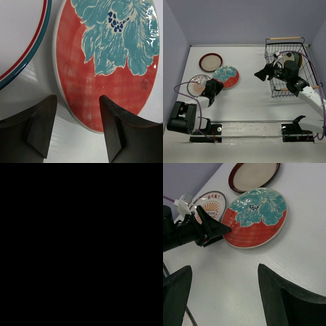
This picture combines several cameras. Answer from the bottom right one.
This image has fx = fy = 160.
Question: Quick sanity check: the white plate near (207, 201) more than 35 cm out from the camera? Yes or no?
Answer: yes

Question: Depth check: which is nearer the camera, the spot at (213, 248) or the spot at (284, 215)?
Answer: the spot at (284, 215)

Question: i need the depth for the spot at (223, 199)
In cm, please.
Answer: 58.9 cm

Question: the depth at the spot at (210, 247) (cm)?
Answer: 53.9 cm

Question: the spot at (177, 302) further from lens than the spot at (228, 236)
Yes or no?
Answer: no

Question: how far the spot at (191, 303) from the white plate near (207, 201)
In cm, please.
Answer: 39.6 cm

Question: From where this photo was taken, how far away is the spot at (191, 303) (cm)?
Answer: 47.5 cm

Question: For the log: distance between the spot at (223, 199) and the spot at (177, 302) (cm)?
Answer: 53.2 cm

